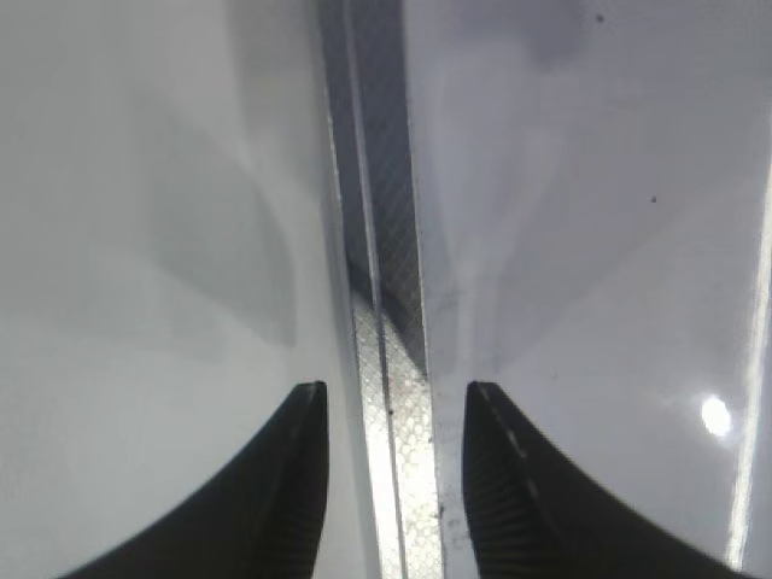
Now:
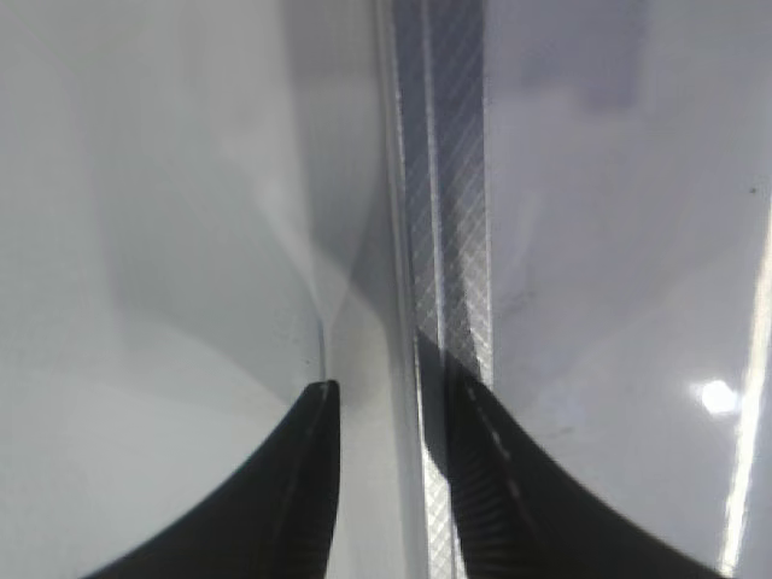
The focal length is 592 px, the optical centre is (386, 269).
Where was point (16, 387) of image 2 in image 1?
[7, 375]
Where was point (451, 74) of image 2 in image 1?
[379, 101]
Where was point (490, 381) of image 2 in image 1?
[428, 370]
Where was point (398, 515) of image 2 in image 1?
[352, 495]
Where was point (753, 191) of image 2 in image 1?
[651, 199]
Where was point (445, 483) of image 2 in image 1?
[392, 463]
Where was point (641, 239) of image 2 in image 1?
[554, 242]
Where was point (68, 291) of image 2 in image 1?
[53, 289]
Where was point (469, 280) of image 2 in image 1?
[403, 280]
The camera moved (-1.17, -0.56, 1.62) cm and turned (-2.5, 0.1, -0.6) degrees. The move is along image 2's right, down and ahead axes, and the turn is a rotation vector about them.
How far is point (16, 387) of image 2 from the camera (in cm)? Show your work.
Match in image 1: (7, 375)
Lens distortion: small
Without the rotation = (7, 375) rotated by (2.5, -0.1, 0.6) degrees = (7, 345)
Disparity in y = 345 - 387 = -42 px
Pixels from centre = 345 - 269 = 76 px
Depth = (focal length × move down - pixels from centre × move ahead) / disparity = (592 × (-0.56) - 76 × 1.62) / (-42) = (-331.52 - 123.12) / (-42) = -454.64 / (-42) = 10.8 cm
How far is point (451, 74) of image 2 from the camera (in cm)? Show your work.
Match in image 1: (379, 101)
Lens distortion: small
Without the rotation = (379, 101) rotated by (2.5, -0.1, 0.6) degrees = (380, 73)
Disparity in x = 380 - 451 = -71 px
Pixels from centre = 380 - 386 = -6 px
Depth = (focal length × move right - pixels from centre × move ahead) / disparity = (592 × (-1.17) - (-6) × 1.62) / (-71) = (-692.64 - (-9.72)) / (-71) = -682.92 / (-71) = 9.6 cm
